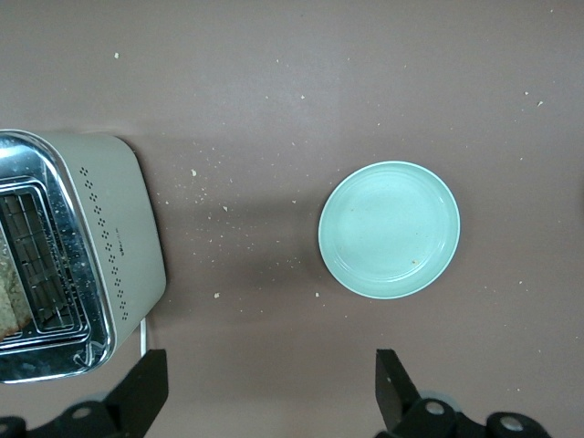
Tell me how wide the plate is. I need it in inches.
Around 7.8 inches.
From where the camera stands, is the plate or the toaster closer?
The toaster.
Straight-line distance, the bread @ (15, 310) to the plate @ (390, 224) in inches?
Around 17.6 inches.
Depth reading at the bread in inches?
Around 13.2 inches.
